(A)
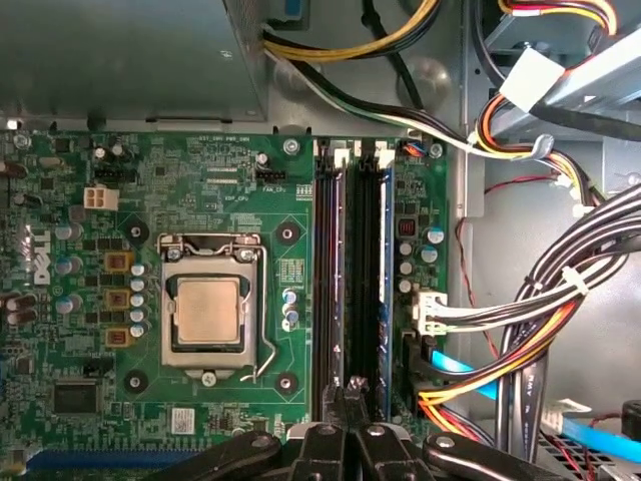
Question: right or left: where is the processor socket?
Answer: left

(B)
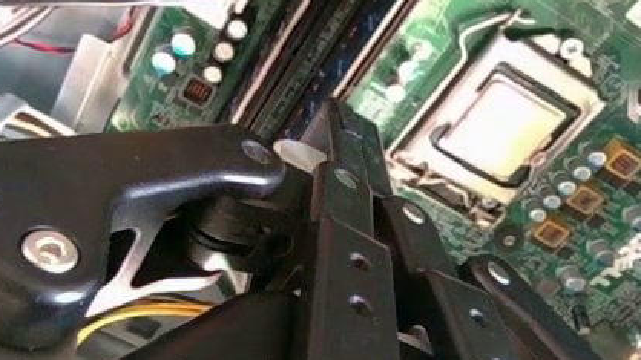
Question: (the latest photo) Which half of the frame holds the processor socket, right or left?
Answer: right

